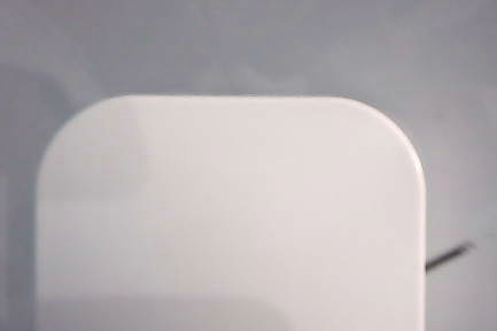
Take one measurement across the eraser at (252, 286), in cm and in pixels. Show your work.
Physical size ≈ 6.3 cm
Endpoints: (36, 286), (425, 286)
Size in the image = 425 - 36 = 389 px
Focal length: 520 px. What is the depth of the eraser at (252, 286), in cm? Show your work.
Depth = focal length × physical size / size in the image = 520 × 6.3 / 389 = 8.4 cm
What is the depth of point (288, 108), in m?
0.087
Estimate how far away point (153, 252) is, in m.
0.086
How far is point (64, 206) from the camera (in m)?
0.085
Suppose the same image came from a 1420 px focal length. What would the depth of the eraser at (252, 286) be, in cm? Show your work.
Depth = focal length × physical size / size in the image = 1420 × 6.3 / 389 = 23.0 cm
